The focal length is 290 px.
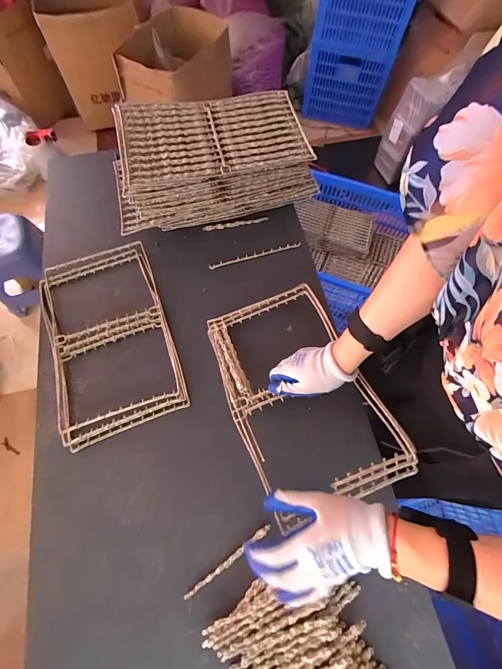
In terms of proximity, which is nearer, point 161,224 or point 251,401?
point 251,401

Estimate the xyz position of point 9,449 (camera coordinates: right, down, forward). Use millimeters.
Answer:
(-938, 447, 1138)

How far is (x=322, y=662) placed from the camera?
40.2 centimetres

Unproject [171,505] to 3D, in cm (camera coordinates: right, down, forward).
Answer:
(-13.4, 28.9, 49.6)

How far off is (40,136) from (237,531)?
6.181ft

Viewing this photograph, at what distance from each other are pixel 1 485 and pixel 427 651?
137.6 centimetres

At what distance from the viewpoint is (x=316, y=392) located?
0.461m

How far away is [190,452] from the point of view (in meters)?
0.522

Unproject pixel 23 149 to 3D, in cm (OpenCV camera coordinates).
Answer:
(-109.3, -88.7, 140.8)

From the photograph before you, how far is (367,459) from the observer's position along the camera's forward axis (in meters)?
0.510

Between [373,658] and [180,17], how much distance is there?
2076 millimetres

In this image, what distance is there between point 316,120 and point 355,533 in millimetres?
2175

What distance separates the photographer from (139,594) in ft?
1.452

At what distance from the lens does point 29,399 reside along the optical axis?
4.003ft

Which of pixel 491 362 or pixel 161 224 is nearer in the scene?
pixel 491 362

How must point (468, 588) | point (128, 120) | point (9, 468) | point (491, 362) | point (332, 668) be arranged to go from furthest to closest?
1. point (9, 468)
2. point (128, 120)
3. point (332, 668)
4. point (468, 588)
5. point (491, 362)

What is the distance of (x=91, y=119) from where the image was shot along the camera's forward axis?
1.611 meters

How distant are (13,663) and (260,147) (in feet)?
5.383

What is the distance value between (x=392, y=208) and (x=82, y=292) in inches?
46.48

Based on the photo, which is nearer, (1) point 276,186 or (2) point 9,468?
(1) point 276,186

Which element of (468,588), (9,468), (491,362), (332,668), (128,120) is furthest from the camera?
(9,468)

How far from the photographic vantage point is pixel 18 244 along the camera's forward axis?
110.3 centimetres

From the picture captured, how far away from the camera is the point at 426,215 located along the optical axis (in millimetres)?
234
